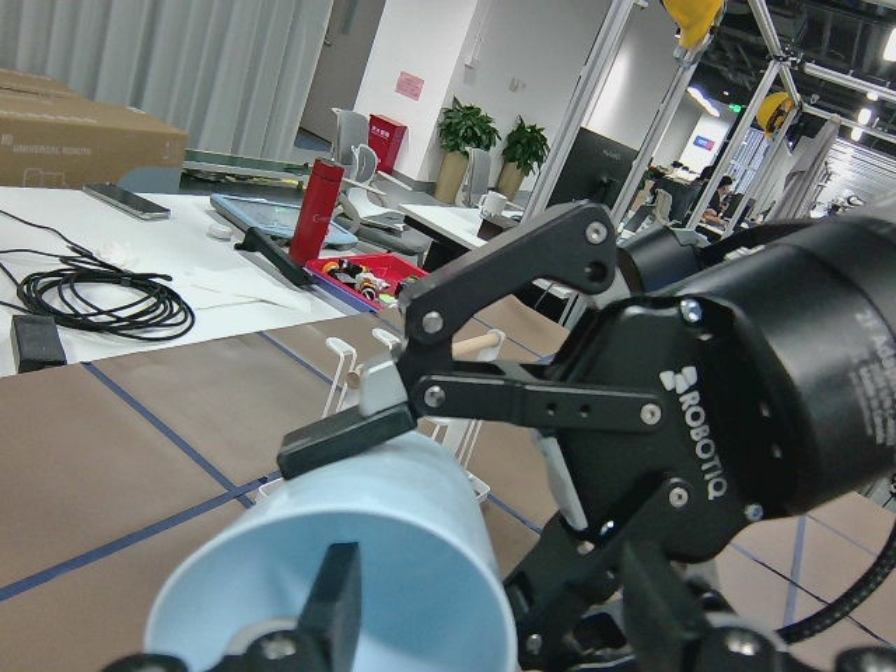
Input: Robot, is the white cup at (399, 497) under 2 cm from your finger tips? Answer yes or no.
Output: no
